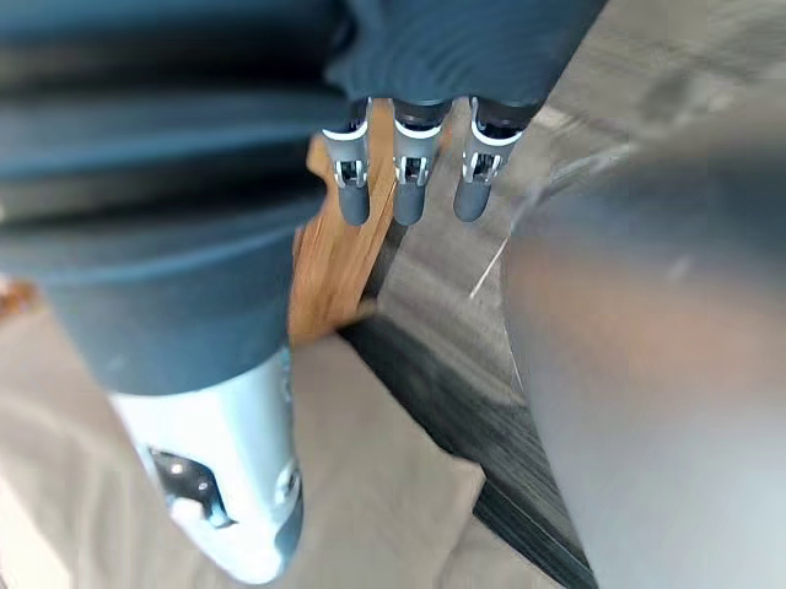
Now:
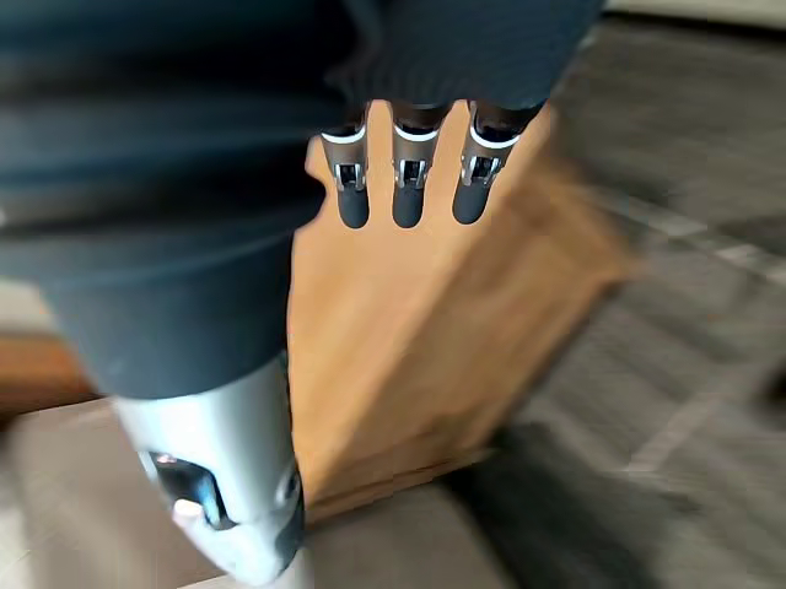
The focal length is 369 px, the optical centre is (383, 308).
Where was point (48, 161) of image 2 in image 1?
on the gripper
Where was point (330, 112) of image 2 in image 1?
on the gripper
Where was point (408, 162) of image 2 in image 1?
on the gripper
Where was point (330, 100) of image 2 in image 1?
on the gripper
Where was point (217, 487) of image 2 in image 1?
on the gripper
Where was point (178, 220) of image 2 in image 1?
on the gripper
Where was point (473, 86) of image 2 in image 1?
on the gripper
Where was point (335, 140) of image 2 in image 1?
on the gripper
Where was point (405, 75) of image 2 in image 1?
on the gripper
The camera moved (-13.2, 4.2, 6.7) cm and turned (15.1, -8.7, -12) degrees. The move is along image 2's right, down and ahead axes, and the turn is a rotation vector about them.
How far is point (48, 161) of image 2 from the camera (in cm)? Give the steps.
Match in image 1: it moves with the camera, so can't triangulate
Depth ≈ 4.5 cm
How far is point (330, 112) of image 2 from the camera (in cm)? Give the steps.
Match in image 1: it moves with the camera, so can't triangulate
Depth ≈ 6.1 cm
